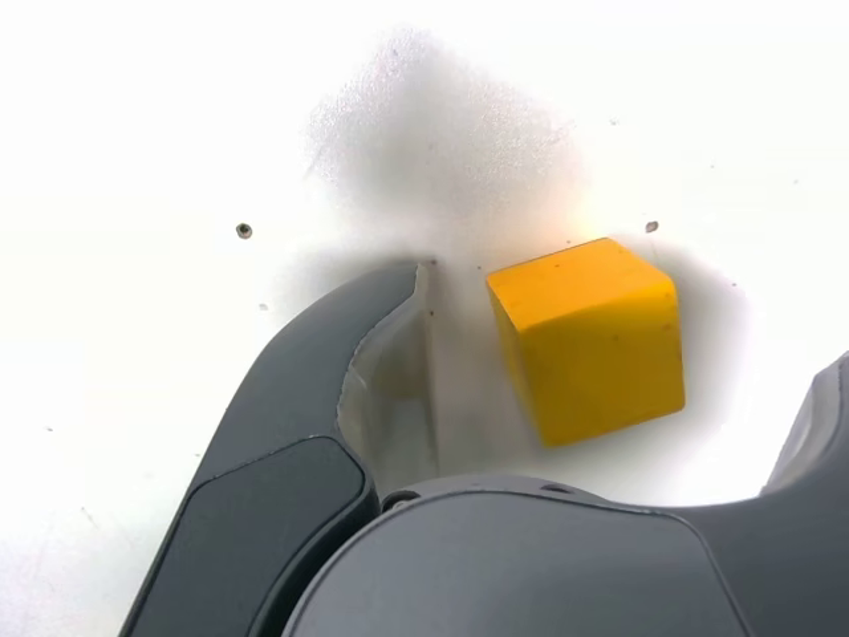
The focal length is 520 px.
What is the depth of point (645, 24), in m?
0.136
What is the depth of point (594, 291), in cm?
13.1
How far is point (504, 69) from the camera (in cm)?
13.7
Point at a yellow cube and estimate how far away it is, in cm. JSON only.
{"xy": [587, 339], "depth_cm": 12.8}
